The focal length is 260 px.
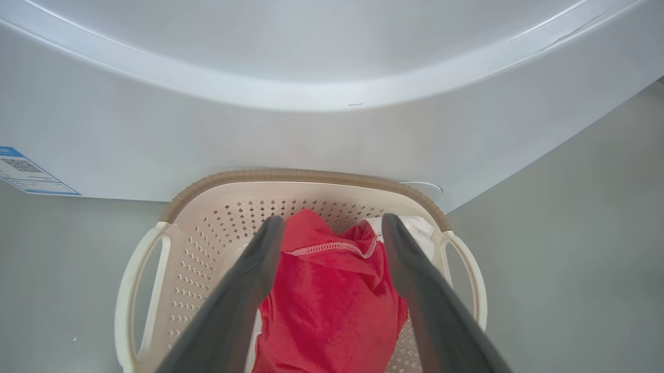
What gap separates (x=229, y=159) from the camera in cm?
25.1

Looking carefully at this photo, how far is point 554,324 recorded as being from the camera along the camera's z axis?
16.01 inches

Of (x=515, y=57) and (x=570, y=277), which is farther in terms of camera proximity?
(x=570, y=277)

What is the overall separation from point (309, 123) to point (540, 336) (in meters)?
0.50

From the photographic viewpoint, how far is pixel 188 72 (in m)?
0.17

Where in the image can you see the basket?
(207, 228)

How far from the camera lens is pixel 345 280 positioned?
0.768ft

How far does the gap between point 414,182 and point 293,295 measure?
7.30 inches

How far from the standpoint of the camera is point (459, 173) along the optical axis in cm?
29.3

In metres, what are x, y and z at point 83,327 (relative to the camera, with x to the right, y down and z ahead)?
(-0.295, 0.173, 0.283)

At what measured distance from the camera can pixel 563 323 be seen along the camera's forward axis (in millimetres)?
411

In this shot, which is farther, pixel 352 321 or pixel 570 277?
pixel 570 277

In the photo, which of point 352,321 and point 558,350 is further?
point 558,350

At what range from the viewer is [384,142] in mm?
234

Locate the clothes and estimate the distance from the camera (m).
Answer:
[332,300], 0.229 m

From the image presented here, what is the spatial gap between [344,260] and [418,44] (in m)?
0.18

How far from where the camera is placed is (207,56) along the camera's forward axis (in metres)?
0.17

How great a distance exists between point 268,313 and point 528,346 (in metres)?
0.41

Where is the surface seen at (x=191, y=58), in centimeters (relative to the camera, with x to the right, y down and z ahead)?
(-9.3, -8.2, 16.5)
